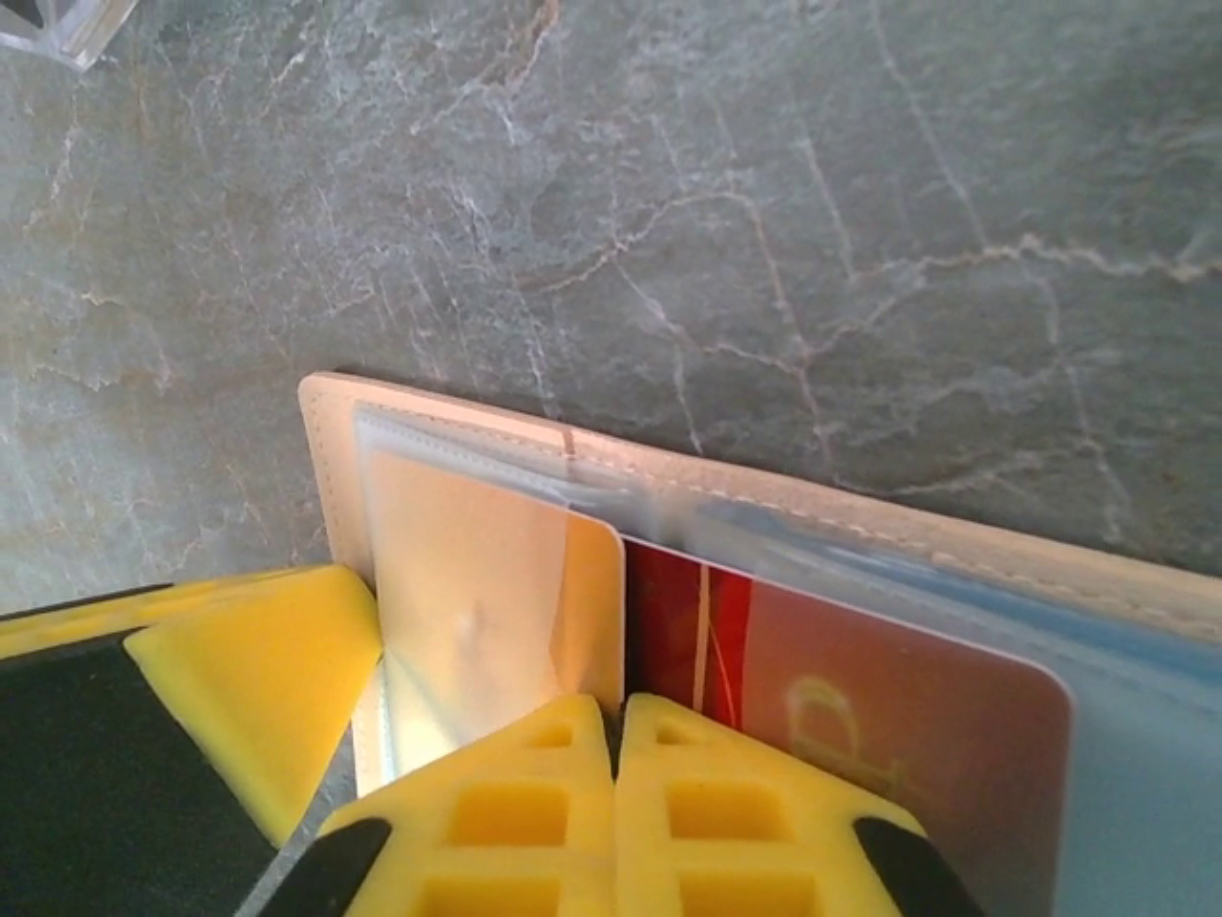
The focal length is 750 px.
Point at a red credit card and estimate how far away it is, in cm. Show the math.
Pixel: (951, 726)
Opposite edges: (628, 669), (1060, 803)
Apparent size = sqrt((1060 - 628)**2 + (803 - 669)**2) = 452 px
Actual size ~ 4.7 cm
Depth = focal length * actual size / apparent size = 750 * 4.7 / 452 = 7.8 cm
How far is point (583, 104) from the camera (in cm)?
7.9
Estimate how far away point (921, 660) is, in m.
0.07
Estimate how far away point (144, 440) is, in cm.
18.3
